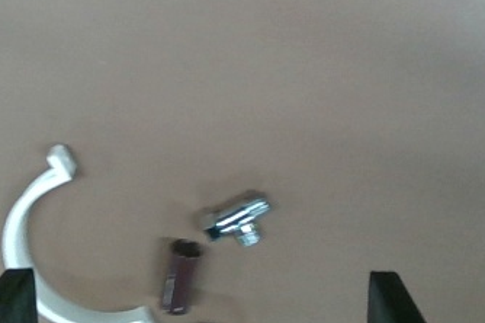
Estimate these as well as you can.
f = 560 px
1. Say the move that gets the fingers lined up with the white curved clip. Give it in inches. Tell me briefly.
Approximately 6.0 in to the left and 6.9 in down.
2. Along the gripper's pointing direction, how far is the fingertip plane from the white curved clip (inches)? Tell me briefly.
13.5 in ahead.
